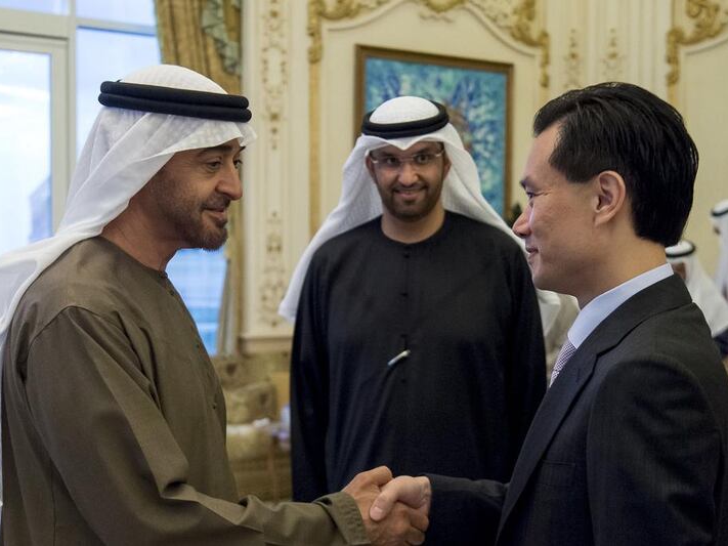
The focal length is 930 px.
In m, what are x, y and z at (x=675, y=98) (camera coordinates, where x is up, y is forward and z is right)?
(1.49, 7.96, 2.66)

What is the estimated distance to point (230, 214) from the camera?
653 cm

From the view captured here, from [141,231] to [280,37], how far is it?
5.10m

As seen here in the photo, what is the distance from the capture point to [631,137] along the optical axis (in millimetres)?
1455

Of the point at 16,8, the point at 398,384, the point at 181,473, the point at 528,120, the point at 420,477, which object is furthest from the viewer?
the point at 528,120

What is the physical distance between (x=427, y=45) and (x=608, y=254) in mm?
6189

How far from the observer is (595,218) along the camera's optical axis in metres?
1.51

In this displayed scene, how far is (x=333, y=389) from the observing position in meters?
2.94

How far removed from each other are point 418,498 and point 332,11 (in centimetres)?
556

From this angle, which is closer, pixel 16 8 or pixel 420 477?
pixel 420 477

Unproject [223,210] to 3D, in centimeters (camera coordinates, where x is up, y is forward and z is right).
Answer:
(13, 202, -30)

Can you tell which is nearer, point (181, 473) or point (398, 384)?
point (181, 473)

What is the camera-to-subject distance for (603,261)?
1.52 meters

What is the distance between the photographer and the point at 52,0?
21.2 feet

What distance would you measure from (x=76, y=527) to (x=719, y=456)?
3.64 feet

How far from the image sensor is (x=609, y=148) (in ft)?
4.85

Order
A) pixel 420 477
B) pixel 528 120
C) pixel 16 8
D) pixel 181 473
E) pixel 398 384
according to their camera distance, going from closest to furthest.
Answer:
pixel 181 473 → pixel 420 477 → pixel 398 384 → pixel 16 8 → pixel 528 120

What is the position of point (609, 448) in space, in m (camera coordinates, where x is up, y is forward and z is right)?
(-0.25, 1.31, 0.35)

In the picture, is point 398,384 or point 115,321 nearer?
point 115,321

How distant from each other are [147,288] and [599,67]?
22.8 ft

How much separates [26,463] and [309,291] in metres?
1.44

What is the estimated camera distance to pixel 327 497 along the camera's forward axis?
2.02m

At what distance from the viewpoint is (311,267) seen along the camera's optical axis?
3.09 meters
